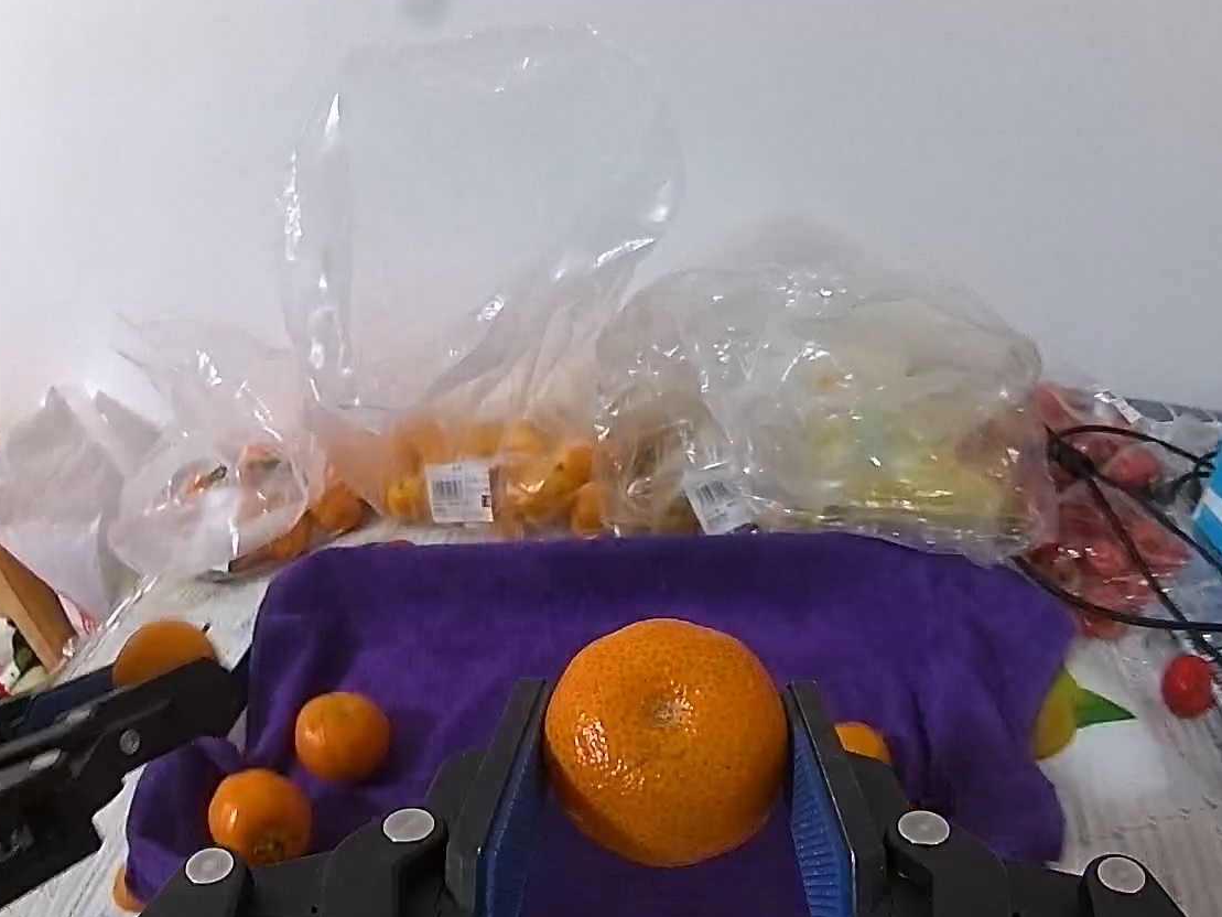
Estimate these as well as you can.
the orange at (662, 722) span across: 3.8 cm
front-most of the orange at (662, 722), the small red fruit at (1189, 688): The orange
